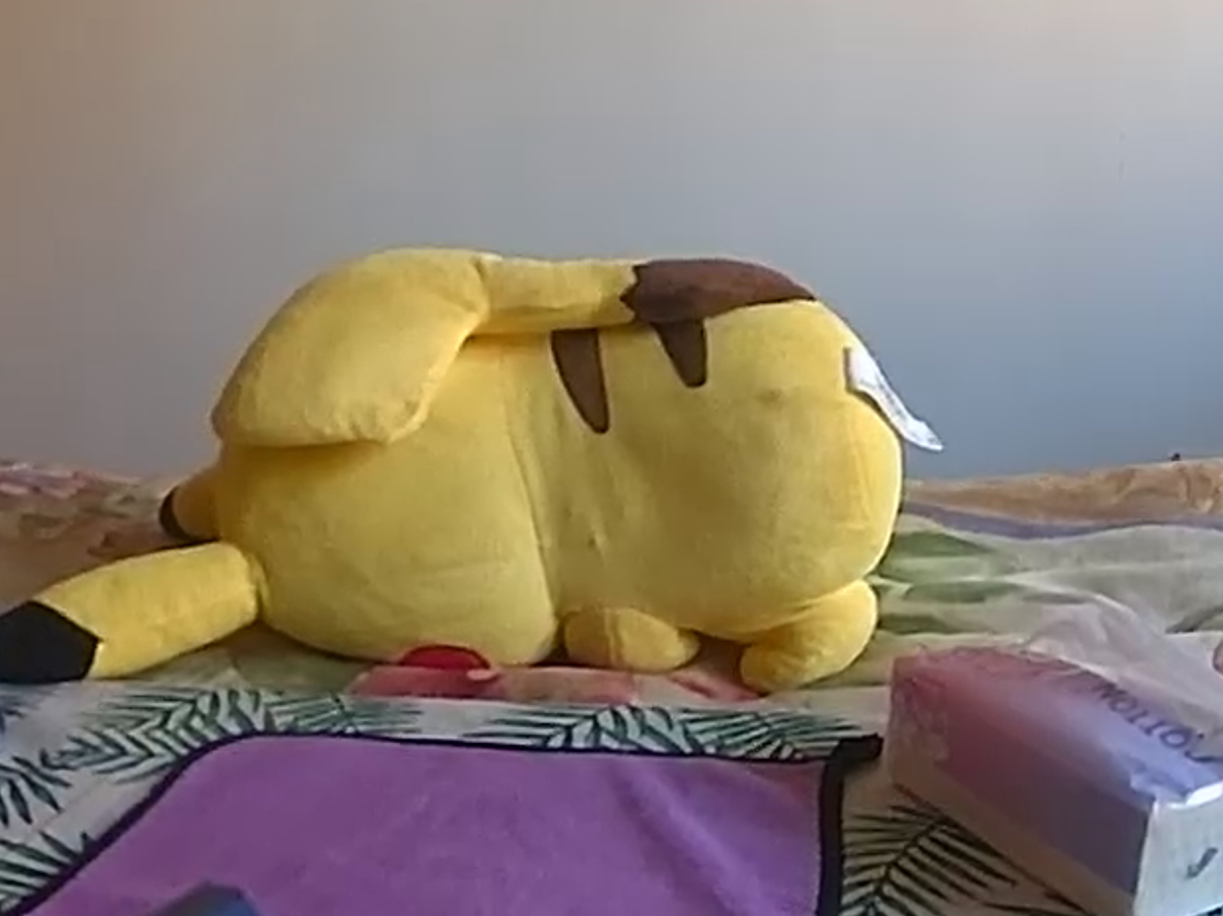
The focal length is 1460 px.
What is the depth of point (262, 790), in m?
0.586
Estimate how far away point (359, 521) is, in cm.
75.3
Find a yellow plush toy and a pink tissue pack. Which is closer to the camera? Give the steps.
Yellow plush toy: pixel (501, 458), depth: about 77.2 cm
Pink tissue pack: pixel (1157, 812), depth: about 47.0 cm
Compare the depths: 47.0 < 77.2
Answer: pink tissue pack
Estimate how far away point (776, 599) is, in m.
0.775
